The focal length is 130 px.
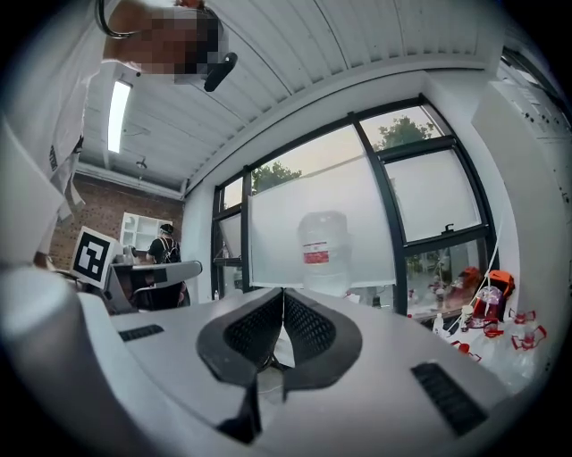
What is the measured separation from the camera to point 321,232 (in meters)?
0.641

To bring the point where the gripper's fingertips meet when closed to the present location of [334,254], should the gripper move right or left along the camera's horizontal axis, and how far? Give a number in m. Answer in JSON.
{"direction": "right", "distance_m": 0.243}

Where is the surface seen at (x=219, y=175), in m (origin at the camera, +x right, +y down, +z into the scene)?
(-1.230, -0.934, 2.317)

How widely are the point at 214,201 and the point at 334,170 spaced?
7.618ft

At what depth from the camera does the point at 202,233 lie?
225.4 centimetres

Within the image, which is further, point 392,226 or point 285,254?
point 285,254

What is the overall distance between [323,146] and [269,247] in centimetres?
138.9

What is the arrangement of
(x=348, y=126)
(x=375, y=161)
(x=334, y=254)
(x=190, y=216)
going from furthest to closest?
1. (x=190, y=216)
2. (x=348, y=126)
3. (x=375, y=161)
4. (x=334, y=254)

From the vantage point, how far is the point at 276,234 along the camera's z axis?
1.628 m

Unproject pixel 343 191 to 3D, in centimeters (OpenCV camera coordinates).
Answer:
(57.3, -32.8, 123.8)

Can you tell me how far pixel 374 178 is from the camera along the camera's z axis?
1.079m

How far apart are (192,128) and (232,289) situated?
262.9 cm

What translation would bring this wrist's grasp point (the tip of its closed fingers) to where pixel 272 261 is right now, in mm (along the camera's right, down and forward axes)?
(-148, 398, 1500)

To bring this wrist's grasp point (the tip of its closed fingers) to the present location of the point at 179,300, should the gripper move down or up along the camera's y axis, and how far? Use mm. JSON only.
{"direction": "down", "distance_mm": 69}

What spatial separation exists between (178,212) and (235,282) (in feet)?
7.465

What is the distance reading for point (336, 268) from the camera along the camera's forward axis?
0.610m

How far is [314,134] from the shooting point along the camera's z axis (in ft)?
4.907

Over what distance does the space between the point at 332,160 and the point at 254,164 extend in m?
1.262

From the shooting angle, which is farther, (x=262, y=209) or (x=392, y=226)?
(x=262, y=209)

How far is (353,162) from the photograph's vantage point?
1.209 metres

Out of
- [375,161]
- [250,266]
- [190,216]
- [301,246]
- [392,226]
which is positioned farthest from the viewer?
[190,216]

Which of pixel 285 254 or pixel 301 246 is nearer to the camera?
pixel 301 246

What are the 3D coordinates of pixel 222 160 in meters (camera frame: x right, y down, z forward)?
(-1.031, -1.081, 2.015)

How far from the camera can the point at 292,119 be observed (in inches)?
53.83

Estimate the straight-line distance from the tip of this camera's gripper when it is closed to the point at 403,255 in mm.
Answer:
1153

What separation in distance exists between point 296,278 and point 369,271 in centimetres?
73.3

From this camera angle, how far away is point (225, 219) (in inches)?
93.10
